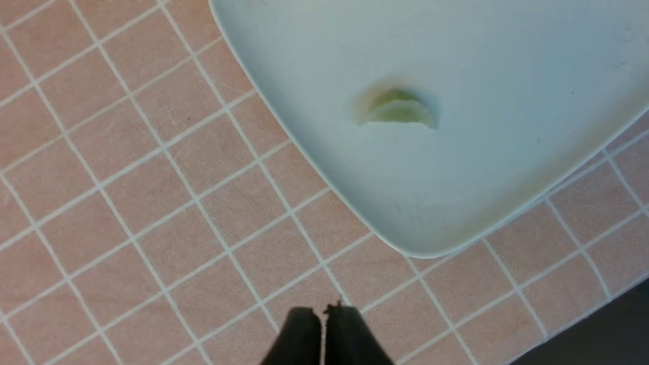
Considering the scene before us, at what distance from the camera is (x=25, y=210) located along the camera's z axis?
35.9 cm

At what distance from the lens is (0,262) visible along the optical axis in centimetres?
35.6

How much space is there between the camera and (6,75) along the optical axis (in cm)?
36.4

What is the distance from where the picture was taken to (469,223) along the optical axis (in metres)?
0.357

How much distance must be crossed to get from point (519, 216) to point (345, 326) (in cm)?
29.0

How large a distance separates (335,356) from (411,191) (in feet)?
0.891

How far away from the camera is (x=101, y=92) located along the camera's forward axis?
36.5 centimetres

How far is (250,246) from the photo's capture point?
36.0 centimetres

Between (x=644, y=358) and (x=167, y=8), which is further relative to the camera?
(x=644, y=358)

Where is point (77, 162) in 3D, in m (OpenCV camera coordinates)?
(-0.157, -0.013, 0.361)

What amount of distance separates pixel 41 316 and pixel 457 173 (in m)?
0.277

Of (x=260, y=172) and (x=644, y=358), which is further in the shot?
(x=644, y=358)

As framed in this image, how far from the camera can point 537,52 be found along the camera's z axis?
1.212 ft

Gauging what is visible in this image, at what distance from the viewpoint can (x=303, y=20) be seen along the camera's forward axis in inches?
14.33

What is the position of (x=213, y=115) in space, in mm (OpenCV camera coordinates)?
(-71, -43, 365)

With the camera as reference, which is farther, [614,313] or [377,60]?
[614,313]

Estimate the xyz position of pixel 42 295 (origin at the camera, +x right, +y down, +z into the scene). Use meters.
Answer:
(-0.178, 0.071, 0.356)

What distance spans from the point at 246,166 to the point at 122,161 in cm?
7.8

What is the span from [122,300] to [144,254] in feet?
0.106

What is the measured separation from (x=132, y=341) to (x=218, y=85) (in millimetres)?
171

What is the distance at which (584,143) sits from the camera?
364 millimetres
